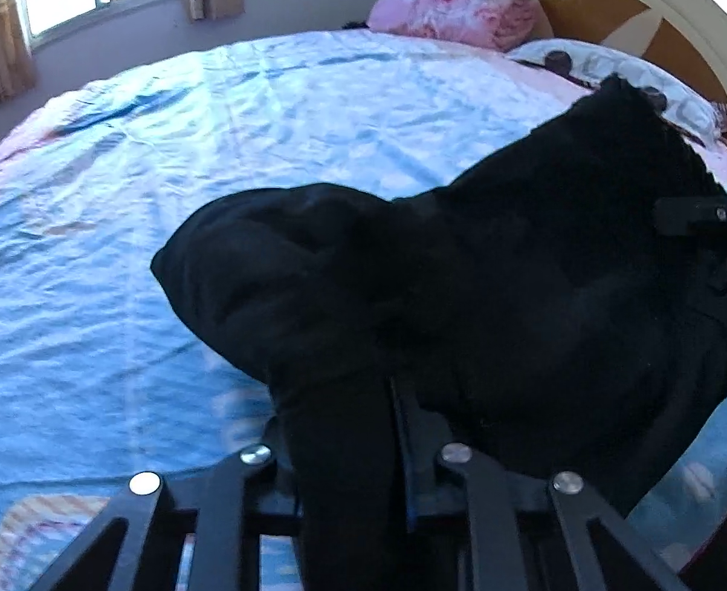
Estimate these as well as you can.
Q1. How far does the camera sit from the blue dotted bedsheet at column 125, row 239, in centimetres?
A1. The depth is 27.5 centimetres.

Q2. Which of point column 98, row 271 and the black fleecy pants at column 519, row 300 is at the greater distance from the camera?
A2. Point column 98, row 271, by depth.

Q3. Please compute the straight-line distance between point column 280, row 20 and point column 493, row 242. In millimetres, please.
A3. 2343 millimetres

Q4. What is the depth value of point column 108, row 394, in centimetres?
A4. It's 17.7 centimetres away.

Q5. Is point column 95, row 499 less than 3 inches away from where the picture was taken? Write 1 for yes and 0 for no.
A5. 0

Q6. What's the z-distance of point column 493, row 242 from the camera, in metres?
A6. Approximately 0.157 metres.

